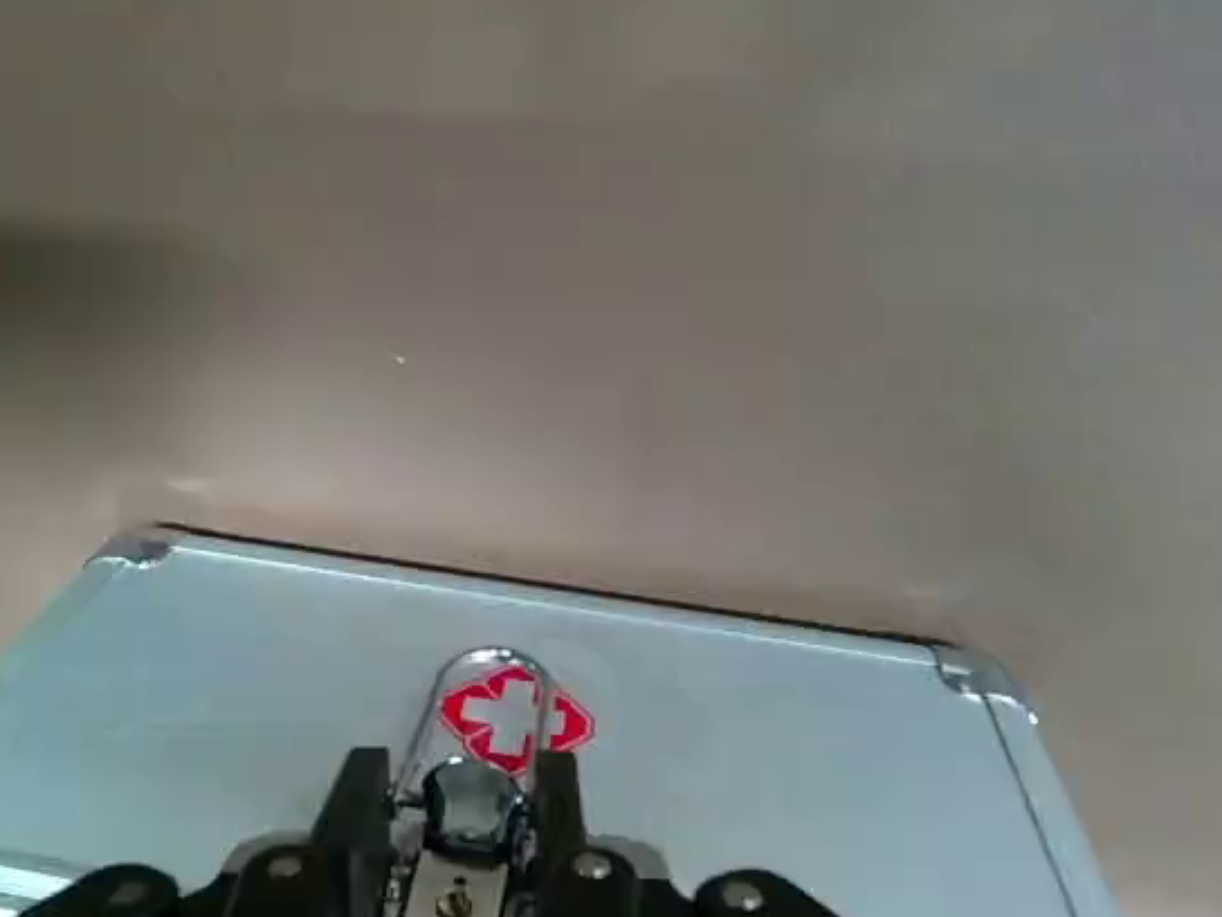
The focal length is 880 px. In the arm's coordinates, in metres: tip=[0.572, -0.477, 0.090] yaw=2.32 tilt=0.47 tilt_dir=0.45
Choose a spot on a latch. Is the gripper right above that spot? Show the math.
Latch: at (466, 825)
Where the gripper would land: (465, 796)
Error right in the image: about 0.001 m
Error up in the image: about 0.001 m
Image right, in the arm's axes = (cos(yaw), sin(yaw)) = (cos(2.32), sin(2.32)) = (-0.681, 0.732)
Image up, in the arm's axes = (-sin(yaw), cos(yaw)) = (-0.732, -0.681)
Move = error right * image right + error up * image up = 0.001 * (-0.681, 0.732) + 0.001 * (-0.732, -0.681) = (-0.001, 0.000) m
New position = tip + move = (0.572, -0.477) + (-0.001, 0.000) = (0.571, -0.477) m
Length of the move = sqrt((-0.001)^2 + 0.000^2) = 0.001 m
Lined up (within 0.02 m)? 0.001 < 0.02, so yes
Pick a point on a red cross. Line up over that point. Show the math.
Red cross: at (513, 720)
Where the gripper would land: (465, 796)
Error right in the image: about 0.003 m
Error up in the image: about -0.013 m, after correcting for the viewing angle (in raw pixels, the point is above the landing spot)
Image right, in the arm's axes = (cos(yaw), sin(yaw)) = (cos(2.32), sin(2.32)) = (-0.681, 0.732)
Image up, in the arm's axes = (-sin(yaw), cos(yaw)) = (-0.732, -0.681)
Move = error right * image right + error up * image up = 0.003 * (-0.681, 0.732) + (-0.013) * (-0.732, -0.681) = (0.007, 0.011) m
New position = tip + move = (0.572, -0.477) + (0.007, 0.011) = (0.579, -0.466) m
Length of the move = sqrt(0.007^2 + 0.011^2) = 0.013 m
Lined up to begin with (within 0.02 m)? 0.013 < 0.02, so yes
